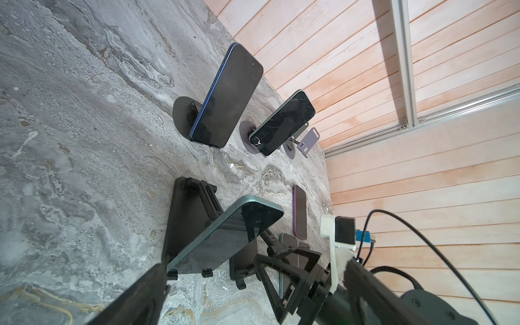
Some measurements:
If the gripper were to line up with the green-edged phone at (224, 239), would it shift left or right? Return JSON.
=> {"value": "left"}
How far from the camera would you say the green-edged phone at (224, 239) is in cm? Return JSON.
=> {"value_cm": 20.3}
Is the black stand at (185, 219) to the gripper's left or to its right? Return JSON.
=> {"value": "left"}
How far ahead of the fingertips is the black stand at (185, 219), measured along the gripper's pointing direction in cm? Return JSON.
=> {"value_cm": 13.9}
